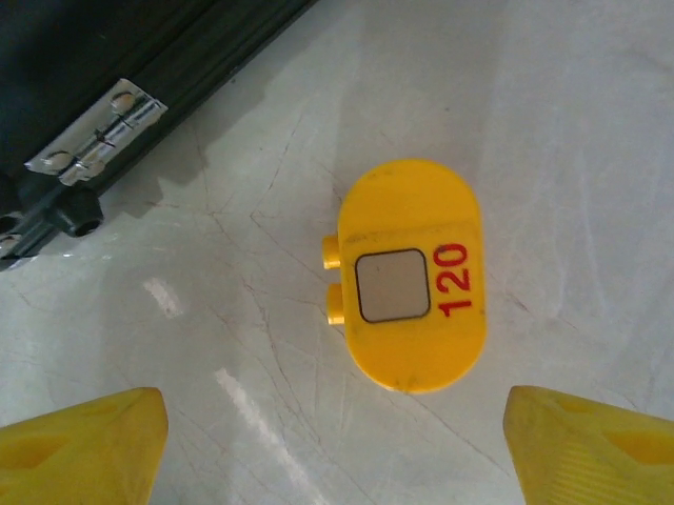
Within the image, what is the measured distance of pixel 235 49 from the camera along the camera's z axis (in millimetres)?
114

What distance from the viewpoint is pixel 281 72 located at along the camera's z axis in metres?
0.14

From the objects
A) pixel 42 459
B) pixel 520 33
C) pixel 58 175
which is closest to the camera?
pixel 42 459

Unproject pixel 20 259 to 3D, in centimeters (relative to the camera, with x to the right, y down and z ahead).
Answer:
(-9.9, 0.2, 13.1)

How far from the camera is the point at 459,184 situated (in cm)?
10.7

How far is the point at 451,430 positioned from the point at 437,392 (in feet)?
0.05

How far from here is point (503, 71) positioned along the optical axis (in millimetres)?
136

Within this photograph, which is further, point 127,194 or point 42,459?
point 127,194

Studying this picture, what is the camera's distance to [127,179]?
142 millimetres

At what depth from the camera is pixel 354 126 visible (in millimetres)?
138

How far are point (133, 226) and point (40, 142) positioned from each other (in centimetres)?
5.6

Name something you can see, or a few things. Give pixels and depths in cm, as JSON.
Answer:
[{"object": "black box", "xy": [105, 52], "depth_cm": 8.3}]

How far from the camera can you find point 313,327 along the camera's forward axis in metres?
0.14

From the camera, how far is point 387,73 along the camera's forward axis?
5.39 inches

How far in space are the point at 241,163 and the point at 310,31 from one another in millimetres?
49

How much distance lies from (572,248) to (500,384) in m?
0.05

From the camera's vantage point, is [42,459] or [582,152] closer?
[42,459]

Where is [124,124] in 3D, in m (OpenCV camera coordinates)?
(-0.052, -0.033, 0.103)
